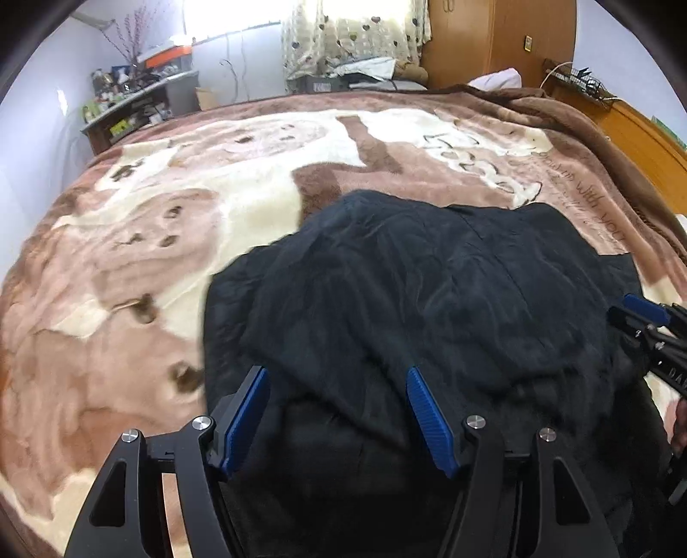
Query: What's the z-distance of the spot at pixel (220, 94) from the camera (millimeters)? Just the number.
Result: 1208
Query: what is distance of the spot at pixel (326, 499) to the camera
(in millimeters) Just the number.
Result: 106
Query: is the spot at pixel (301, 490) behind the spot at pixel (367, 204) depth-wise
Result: no
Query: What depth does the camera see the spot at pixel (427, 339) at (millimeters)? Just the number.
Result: 140
